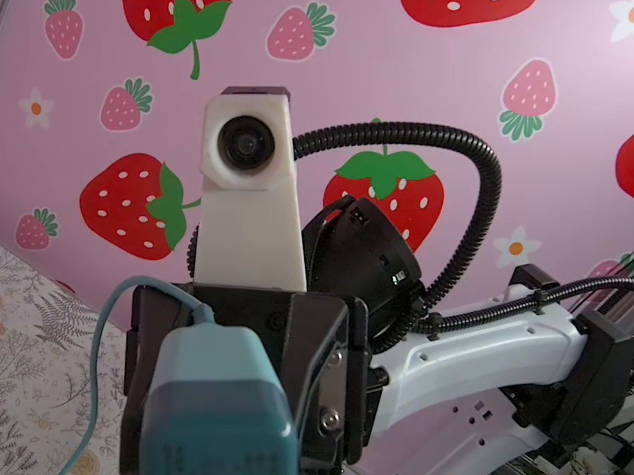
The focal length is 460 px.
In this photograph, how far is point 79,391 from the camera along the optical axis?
55.5cm

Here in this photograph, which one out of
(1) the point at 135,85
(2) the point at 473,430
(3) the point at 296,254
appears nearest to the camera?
(3) the point at 296,254

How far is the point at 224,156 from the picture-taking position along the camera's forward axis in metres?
0.17

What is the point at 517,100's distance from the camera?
66.7cm

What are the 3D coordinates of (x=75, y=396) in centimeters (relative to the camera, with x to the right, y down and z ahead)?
(-30.8, 19.1, 54.4)

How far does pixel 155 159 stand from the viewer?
2.239 feet

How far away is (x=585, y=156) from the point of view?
688 mm

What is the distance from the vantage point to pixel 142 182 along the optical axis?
0.69 metres

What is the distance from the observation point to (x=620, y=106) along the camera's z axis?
67.1cm

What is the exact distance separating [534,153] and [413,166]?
0.15 meters

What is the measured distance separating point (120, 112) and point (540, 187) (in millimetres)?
604

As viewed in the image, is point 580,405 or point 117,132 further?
point 117,132

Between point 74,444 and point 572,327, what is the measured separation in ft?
1.65

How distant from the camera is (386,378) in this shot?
0.913 ft

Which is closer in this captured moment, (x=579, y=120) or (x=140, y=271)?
(x=579, y=120)

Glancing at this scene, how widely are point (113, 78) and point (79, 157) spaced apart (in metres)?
0.13

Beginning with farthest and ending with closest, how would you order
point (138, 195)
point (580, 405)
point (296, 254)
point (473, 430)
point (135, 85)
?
point (138, 195) > point (135, 85) > point (473, 430) > point (580, 405) > point (296, 254)

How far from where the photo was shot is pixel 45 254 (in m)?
0.72

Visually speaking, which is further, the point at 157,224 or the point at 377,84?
the point at 157,224

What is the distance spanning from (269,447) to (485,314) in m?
0.31

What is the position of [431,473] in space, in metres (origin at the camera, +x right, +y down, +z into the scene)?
(0.096, 0.198, 0.449)

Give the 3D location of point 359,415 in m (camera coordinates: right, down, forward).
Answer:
(0.013, 0.063, 0.182)

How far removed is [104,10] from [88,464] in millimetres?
574
